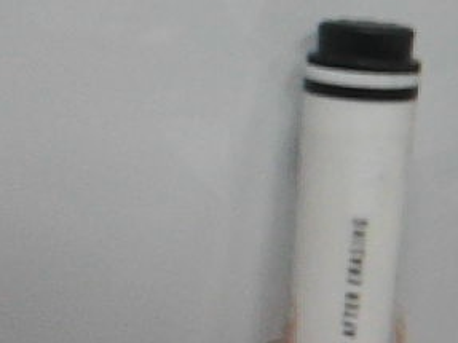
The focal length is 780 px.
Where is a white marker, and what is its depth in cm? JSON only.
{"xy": [361, 67], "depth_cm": 9.9}
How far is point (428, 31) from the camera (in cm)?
11.7
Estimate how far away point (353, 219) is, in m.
0.10
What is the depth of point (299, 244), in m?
0.11
